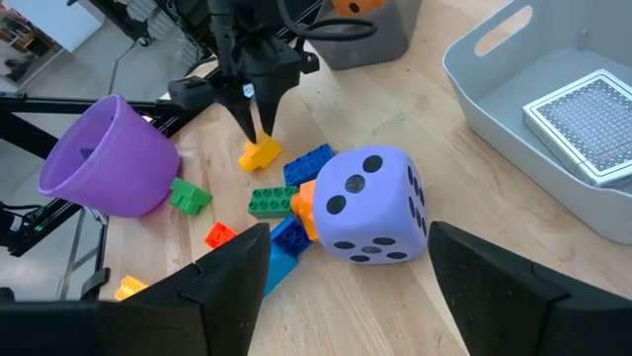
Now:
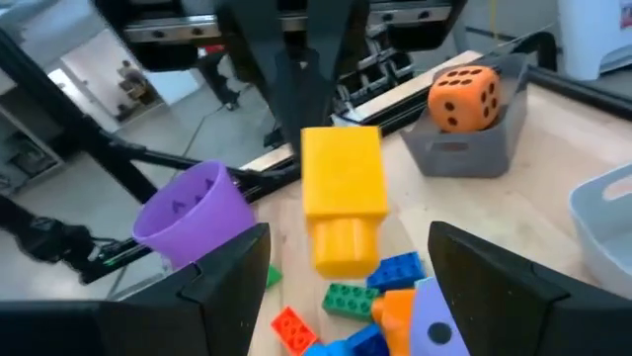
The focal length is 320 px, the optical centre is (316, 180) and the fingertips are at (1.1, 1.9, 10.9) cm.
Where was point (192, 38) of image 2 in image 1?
out of view
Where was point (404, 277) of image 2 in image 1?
[316, 169]
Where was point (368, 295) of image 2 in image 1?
[287, 192]
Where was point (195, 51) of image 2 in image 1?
out of view
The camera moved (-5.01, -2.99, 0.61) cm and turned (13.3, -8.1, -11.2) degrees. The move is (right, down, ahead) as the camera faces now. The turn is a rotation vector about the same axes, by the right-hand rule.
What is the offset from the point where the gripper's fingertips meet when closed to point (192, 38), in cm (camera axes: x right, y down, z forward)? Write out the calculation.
In image 1: out of view, so can't triangulate
Depth ≈ 16.9 cm
Right of the camera ≈ -6.7 cm
Down from the camera ≈ -7.6 cm
Offset = (right, down, depth) − fingertips = (-6.7, -7.6, 16.9) − (1.1, 1.9, 10.9) = (-7.8, -9.5, 6.0) cm
Would closing now pinch that exact spot? no
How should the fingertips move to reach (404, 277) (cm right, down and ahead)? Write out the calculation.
In image 1: (316, 169)
Lens distortion: small
Corrected for the turn = (316, 169) rotated by (-13.3, 8.1, 11.2) degrees = (357, 249)
Parallax in x = 357 − 404 = -47 px
Pixels from centre = 357 − 316 = 41 px
Depth = (focal length × move right − pixels from centre × move ahead) / parallax = (320 × (-5.01) − 41 × 0.61) / (-47) = (-1603.2 − 25.01) / (-47) = -1628.21 / (-47) = 34.6 cm
Right of the camera = (x − centre x) × depth / focal length = (404 − 316) × 34.6 / 320 = 9.5 cm
Down from the camera = (y − centre y) × depth / focal length = (277 − 180) × 34.6 / 320 = 10.5 cm
Offset = (right, down, depth) − fingertips = (9.5, 10.5, 34.6) − (1.1, 1.9, 10.9) = (8.4, 8.6, 23.7) cm
Would closing now pinch that exact spot? no
